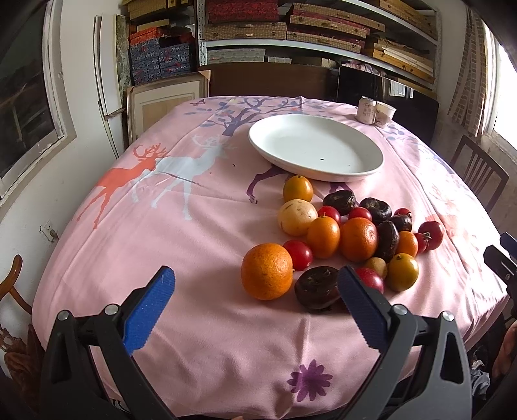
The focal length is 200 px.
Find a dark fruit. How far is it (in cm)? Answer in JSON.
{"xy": [342, 200], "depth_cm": 22.3}
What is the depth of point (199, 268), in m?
0.18
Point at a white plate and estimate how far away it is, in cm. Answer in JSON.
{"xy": [315, 148], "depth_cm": 36.1}
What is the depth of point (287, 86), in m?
1.13
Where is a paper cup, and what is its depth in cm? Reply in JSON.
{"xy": [385, 114], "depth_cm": 50.1}
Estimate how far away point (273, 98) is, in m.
0.68
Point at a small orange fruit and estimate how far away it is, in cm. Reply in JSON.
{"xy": [266, 268], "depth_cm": 13.9}
